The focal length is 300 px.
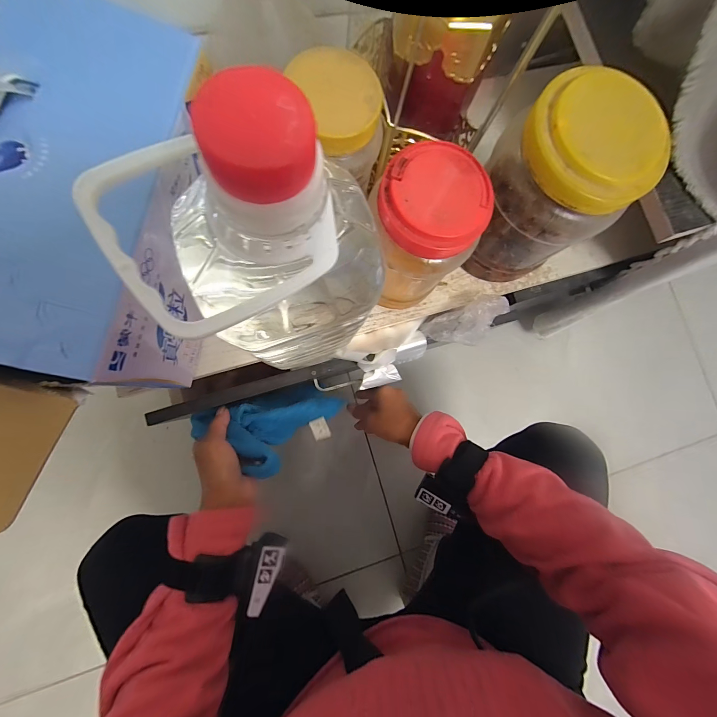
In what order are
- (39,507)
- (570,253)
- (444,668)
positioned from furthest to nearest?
(39,507), (570,253), (444,668)

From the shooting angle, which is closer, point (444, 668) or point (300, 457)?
point (444, 668)

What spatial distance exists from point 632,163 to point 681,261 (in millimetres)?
201

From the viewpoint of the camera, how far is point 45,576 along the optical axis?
560mm

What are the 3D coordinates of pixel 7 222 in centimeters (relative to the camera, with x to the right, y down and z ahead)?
(-21.5, -8.4, 18.6)

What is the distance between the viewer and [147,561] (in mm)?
374

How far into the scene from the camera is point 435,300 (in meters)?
0.386

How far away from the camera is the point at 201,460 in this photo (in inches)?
12.28

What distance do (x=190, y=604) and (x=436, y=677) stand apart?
21.0 centimetres

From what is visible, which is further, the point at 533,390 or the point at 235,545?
the point at 533,390

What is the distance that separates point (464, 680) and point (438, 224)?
1.052 feet

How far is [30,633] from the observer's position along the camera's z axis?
0.551 meters

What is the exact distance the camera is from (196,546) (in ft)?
0.931

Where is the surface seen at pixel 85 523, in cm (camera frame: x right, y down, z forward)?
(-52.2, 31.6, 58.0)

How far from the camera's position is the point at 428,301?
1.265 ft

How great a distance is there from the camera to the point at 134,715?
0.727 feet

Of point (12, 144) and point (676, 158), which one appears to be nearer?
point (12, 144)

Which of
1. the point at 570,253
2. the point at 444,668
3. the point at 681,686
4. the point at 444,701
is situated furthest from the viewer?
the point at 570,253

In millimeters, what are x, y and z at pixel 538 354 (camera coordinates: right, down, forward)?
(407, -10, 683)

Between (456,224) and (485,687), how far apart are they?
31.8 cm

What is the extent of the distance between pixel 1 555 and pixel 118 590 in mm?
419

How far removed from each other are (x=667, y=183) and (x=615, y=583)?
1.173 ft

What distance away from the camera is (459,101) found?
0.263m
